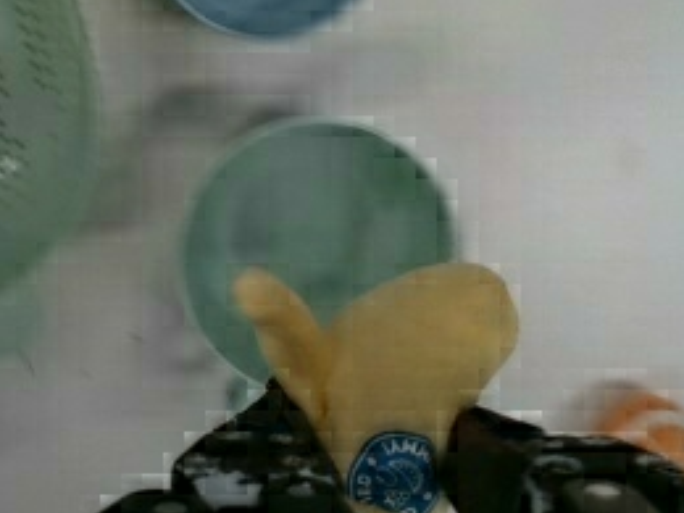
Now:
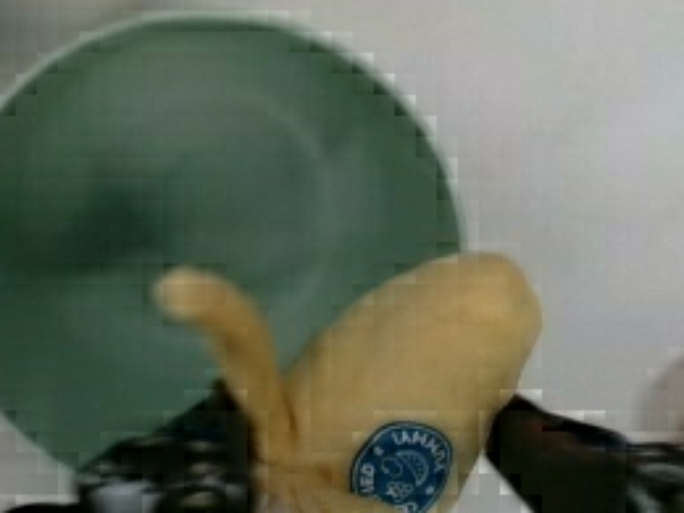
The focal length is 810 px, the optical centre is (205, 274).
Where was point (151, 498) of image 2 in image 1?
on the gripper
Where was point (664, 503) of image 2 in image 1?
on the gripper
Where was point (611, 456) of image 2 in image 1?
on the gripper
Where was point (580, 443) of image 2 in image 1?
on the gripper
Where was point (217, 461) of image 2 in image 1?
on the gripper
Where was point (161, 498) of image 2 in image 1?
on the gripper
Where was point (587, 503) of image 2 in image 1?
on the gripper
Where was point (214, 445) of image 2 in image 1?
on the gripper
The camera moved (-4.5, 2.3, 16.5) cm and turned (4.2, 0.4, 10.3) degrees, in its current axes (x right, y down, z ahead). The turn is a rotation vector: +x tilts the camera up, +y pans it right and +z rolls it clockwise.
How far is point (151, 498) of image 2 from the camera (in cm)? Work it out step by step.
In image 1: it moves with the camera, so can't triangulate
Estimated depth: about 11.0 cm
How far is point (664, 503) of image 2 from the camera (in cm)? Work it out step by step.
In image 1: it moves with the camera, so can't triangulate
Estimated depth: about 11.6 cm
